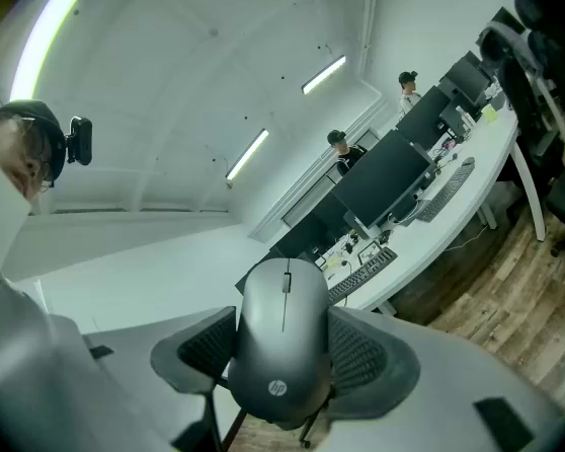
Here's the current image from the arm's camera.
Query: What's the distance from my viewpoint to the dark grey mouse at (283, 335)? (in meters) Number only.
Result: 0.085
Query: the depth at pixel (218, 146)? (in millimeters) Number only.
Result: 2738
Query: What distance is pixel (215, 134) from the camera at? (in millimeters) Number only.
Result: 2485
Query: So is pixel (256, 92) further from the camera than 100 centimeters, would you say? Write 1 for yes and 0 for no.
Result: 1
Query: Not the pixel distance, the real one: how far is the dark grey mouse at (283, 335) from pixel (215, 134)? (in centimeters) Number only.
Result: 325.5
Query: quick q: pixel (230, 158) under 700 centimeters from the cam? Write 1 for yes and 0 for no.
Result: 1
